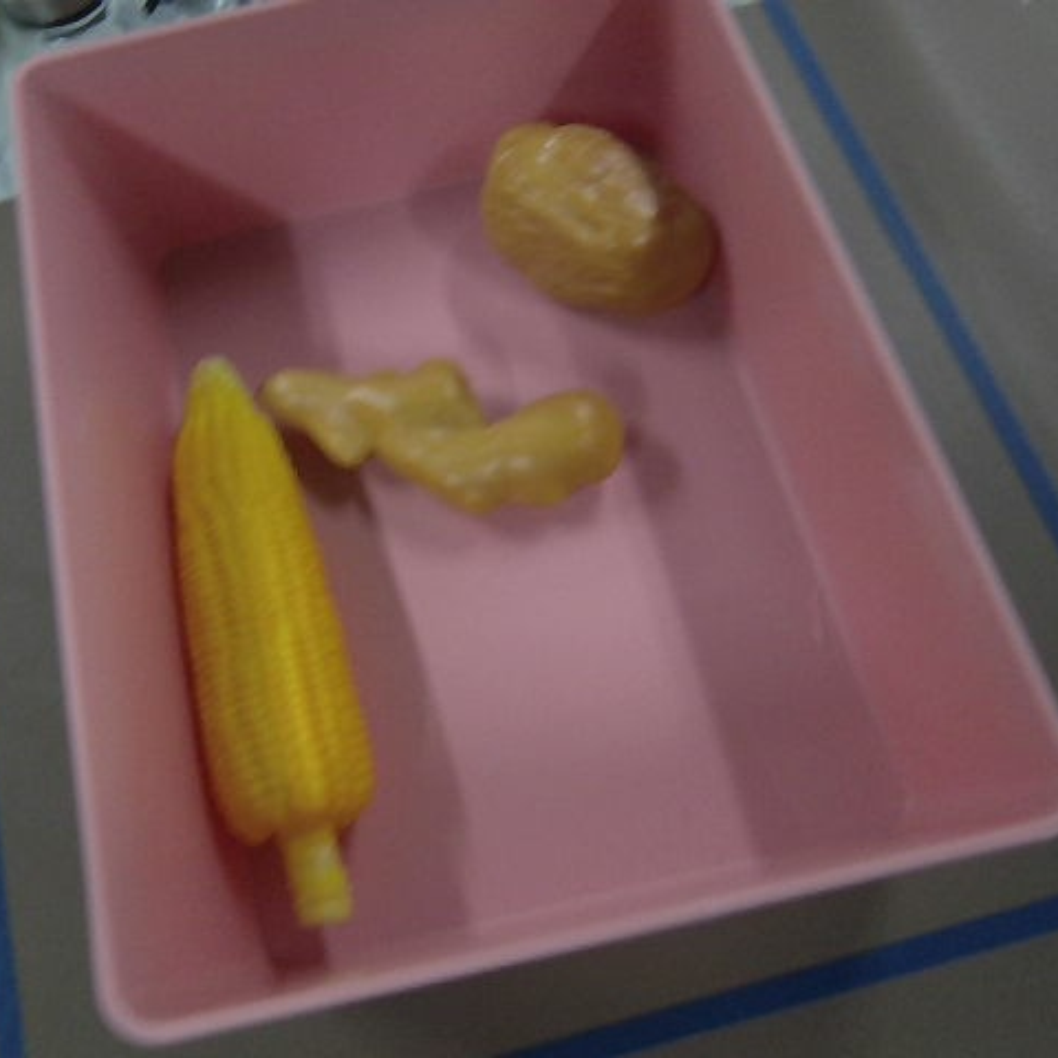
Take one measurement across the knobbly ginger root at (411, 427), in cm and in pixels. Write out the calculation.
Real size ≈ 12.7 cm
Opposite edges: (263, 399), (616, 468)
Size in pixels = √((616 - 263)² + (468 - 399)²) = 360 px
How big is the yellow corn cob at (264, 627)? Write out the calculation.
Real size ≈ 19.2 cm
Opposite edges: (217, 360), (318, 925)
Size in pixels = √((318 - 217)² + (925 - 360)²) = 574 px
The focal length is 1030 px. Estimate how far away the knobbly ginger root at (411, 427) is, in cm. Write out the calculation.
Distance from the camera = focal length · real size / size in pixels = 1030 · 12.7 / 360 = 36.3 cm
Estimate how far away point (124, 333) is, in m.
0.360
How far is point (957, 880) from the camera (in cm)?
33.4
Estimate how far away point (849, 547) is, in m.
0.332
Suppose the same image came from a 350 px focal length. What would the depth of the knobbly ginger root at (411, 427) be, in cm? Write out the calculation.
Distance from the camera = focal length · real size / size in pixels = 350 · 12.7 / 360 = 12.3 cm
